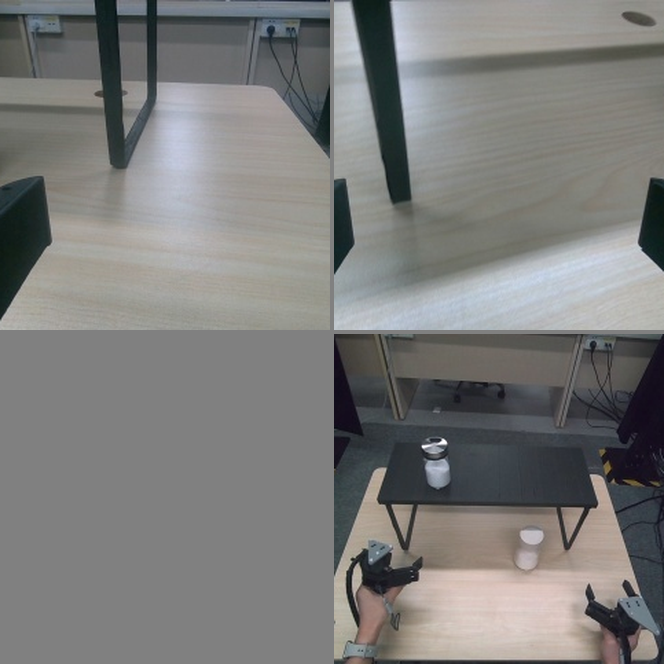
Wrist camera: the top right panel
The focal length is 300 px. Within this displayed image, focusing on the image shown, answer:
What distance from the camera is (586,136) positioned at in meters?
0.32

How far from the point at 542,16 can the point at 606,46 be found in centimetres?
12.0

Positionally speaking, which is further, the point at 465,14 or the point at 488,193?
the point at 465,14

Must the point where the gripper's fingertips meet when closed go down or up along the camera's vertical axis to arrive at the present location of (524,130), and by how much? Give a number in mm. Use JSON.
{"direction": "up", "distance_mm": 43}

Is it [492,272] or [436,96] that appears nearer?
[492,272]

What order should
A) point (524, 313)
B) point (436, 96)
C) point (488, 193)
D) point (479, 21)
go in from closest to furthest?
point (524, 313) < point (488, 193) < point (436, 96) < point (479, 21)

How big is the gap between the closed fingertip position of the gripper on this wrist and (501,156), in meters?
0.16

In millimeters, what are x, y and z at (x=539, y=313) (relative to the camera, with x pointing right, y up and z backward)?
(25, -95, -193)

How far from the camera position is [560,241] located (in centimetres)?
23.0

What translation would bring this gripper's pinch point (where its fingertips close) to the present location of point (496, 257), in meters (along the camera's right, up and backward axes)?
(0.000, -0.058, -0.098)

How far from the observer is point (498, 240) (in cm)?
22.1

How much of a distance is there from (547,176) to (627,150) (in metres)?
0.10

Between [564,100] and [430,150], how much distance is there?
6.67 inches

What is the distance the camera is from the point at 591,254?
0.23 metres

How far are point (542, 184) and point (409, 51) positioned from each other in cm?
25.4

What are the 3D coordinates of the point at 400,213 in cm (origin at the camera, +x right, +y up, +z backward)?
(-7.5, -3.7, -22.1)

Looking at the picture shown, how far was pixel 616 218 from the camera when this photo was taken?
0.831ft

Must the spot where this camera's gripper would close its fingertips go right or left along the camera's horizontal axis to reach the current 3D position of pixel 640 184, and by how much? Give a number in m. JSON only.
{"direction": "right", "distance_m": 0.128}

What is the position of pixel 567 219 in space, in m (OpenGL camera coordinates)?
(0.053, -0.043, -0.244)

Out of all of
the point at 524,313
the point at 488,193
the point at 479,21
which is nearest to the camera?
the point at 524,313

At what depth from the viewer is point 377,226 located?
0.21m

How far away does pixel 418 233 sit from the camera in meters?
0.21

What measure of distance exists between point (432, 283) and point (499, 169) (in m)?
0.11

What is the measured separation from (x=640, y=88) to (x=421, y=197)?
0.31 m

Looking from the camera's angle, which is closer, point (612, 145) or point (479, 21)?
point (612, 145)

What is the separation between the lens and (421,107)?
308mm

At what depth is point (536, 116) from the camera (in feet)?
1.07
